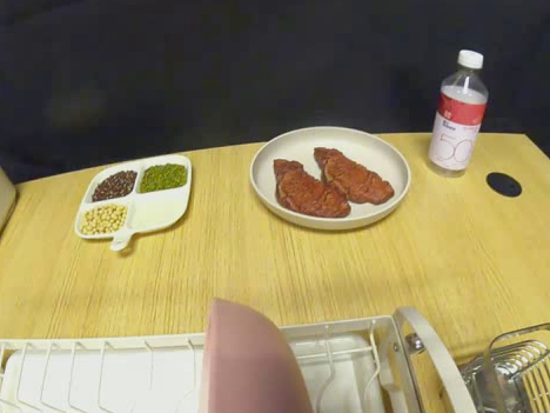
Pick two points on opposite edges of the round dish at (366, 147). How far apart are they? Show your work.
Real size ≈ 19.0 cm
Edges: (251, 172), (409, 184)
Size in pixels = √((409 - 251)² + (184 - 172)²) = 158 px
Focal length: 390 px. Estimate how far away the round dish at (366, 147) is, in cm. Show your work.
Depth = focal length · real size / size in pixels = 390 · 19.0 / 158 = 46.9 cm
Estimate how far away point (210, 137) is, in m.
0.59
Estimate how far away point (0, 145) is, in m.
0.57
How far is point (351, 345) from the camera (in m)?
0.31
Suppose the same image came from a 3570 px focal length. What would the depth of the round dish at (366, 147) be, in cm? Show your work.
Depth = focal length · real size / size in pixels = 3570 · 19.0 / 158 = 429.3 cm
